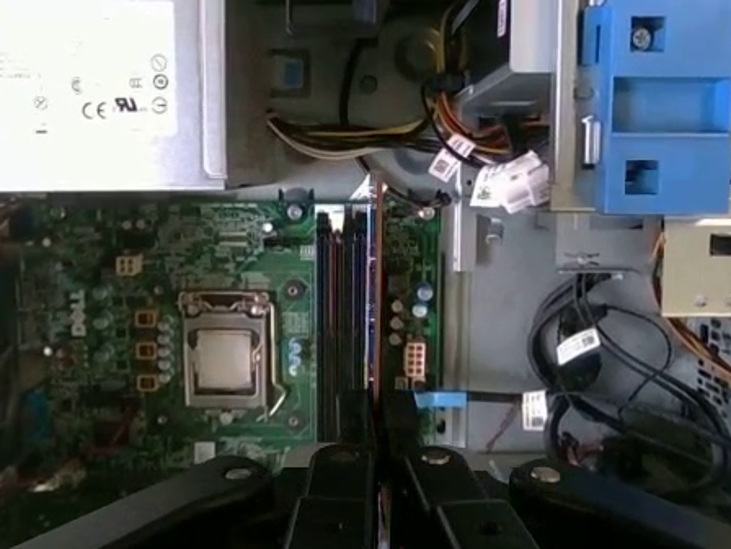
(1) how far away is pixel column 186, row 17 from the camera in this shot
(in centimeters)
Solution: 19.9 centimeters
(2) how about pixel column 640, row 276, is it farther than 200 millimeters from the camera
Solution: yes
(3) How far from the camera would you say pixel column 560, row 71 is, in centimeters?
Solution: 20.0 centimeters
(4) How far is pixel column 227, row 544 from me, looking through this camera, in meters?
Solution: 0.105 meters
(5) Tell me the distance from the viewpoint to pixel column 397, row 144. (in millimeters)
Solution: 347 millimeters
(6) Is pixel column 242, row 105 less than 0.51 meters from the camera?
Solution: yes
